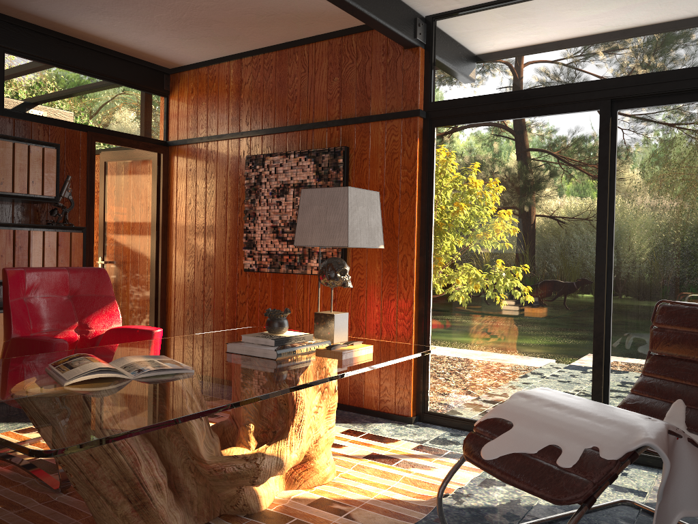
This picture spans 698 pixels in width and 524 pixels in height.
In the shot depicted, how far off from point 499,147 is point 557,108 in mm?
381

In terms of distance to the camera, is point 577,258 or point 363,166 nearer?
point 577,258

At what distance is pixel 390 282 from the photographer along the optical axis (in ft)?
12.8

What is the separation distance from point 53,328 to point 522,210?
8.73 feet

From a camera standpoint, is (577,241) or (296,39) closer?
(577,241)

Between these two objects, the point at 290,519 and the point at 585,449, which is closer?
the point at 585,449

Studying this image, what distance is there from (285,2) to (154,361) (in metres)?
2.47

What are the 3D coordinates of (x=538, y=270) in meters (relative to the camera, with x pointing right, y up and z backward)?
(1.08, -0.05, -3.45)

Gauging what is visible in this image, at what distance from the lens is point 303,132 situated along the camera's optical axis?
430 centimetres

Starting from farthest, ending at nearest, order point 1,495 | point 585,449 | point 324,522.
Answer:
point 1,495 > point 324,522 > point 585,449

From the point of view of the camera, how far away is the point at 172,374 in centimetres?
207

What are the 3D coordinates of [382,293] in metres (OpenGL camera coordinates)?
(0.22, -0.20, -3.94)

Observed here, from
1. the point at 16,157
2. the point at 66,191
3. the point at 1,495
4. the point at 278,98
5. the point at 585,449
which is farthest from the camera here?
the point at 278,98

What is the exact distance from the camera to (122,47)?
4.56m

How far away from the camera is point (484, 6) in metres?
3.62

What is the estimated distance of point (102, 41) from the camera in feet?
14.6

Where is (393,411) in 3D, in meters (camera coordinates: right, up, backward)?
(0.29, -0.96, -3.89)

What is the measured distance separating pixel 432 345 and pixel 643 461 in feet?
4.32

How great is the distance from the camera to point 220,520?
238cm

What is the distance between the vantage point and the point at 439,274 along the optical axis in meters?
3.80

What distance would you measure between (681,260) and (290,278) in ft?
8.16

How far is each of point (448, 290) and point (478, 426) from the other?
157 cm

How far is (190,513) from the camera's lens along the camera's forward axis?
2.27 m
